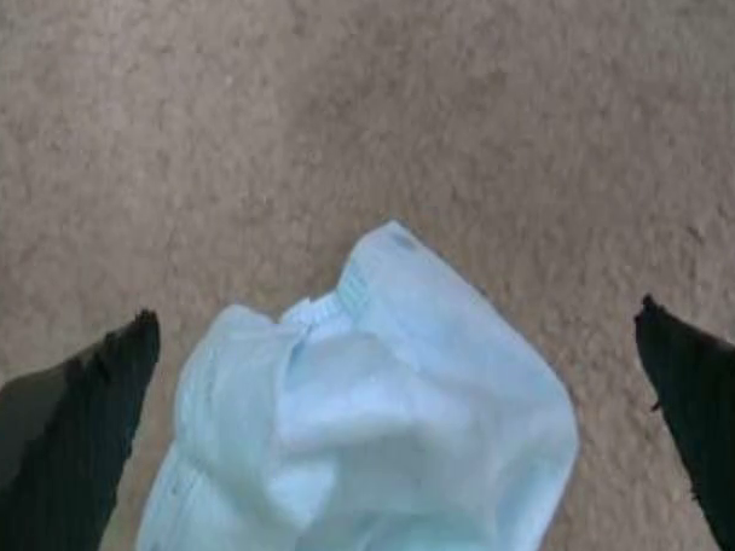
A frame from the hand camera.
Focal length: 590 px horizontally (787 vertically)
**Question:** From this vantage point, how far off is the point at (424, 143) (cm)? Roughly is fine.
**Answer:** 20

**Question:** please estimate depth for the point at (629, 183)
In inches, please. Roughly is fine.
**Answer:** 8

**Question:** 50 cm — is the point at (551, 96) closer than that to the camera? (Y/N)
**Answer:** Y

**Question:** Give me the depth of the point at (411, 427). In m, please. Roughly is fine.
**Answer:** 0.12

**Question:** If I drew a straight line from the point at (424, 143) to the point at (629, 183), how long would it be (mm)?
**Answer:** 67

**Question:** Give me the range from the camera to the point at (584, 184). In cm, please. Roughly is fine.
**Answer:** 19

